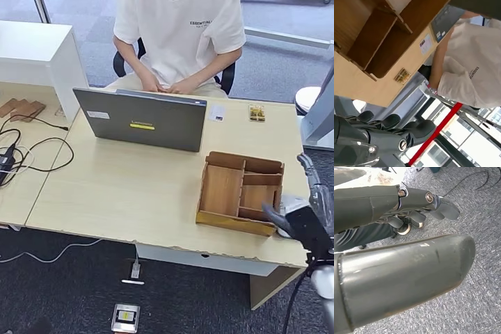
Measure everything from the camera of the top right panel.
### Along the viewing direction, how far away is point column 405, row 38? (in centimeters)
About 28.3 centimeters from the camera.

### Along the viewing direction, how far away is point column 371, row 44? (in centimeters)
About 26.0 centimeters from the camera.

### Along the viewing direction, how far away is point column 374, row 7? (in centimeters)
About 27.1 centimeters from the camera.

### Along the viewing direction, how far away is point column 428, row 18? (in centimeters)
About 28.0 centimeters from the camera.

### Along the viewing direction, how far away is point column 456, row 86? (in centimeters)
About 95.4 centimeters from the camera.

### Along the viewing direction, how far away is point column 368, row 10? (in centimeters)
About 26.7 centimeters from the camera.

